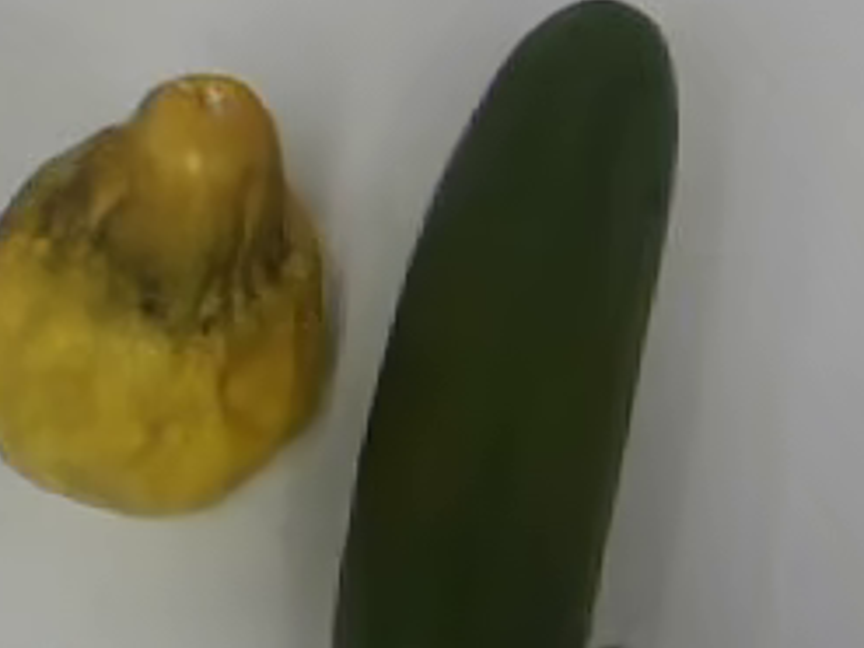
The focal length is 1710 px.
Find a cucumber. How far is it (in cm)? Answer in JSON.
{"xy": [515, 352], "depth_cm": 31.4}
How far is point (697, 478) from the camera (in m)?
0.344
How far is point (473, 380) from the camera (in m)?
0.313
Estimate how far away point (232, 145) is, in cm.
27.8
